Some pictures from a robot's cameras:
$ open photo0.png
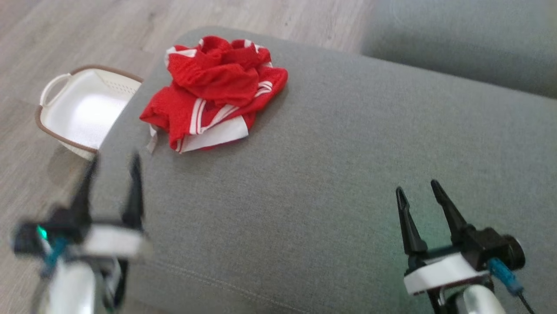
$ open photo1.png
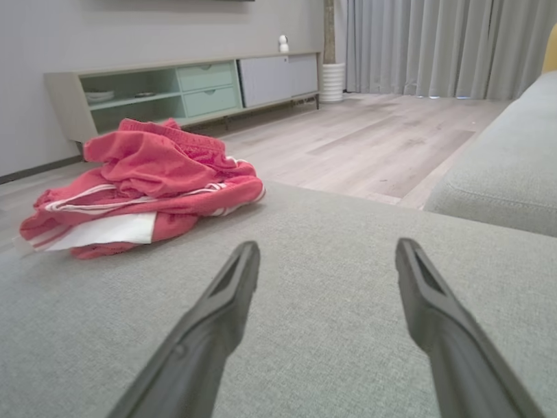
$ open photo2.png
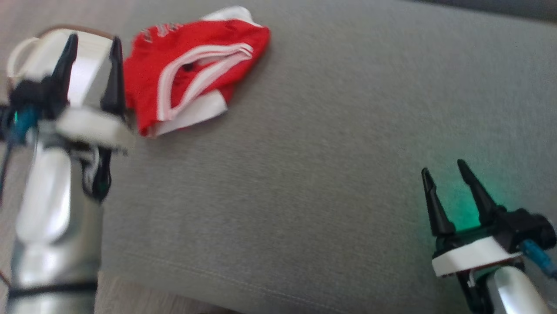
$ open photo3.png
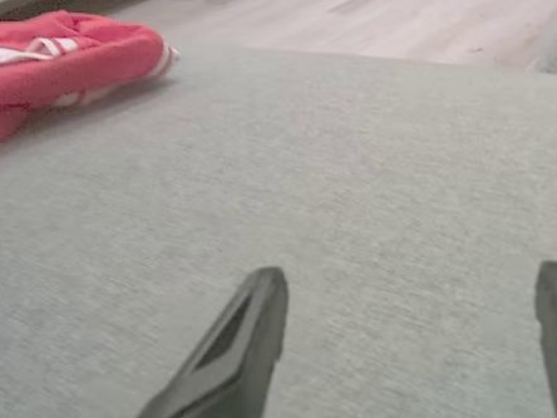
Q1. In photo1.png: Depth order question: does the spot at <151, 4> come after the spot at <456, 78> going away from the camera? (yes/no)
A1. no

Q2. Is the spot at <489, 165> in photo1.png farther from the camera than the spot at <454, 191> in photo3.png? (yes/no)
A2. yes

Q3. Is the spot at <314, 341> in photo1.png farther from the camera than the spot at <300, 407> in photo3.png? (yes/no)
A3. yes

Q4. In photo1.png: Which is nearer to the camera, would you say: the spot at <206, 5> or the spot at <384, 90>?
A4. the spot at <206, 5>

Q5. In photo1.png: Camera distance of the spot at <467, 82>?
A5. roughly 3.27 m

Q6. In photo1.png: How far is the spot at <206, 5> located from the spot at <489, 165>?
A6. roughly 2.63 m

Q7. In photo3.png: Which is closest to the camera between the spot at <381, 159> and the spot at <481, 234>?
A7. the spot at <481, 234>

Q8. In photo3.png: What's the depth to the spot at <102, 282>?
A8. roughly 0.23 m

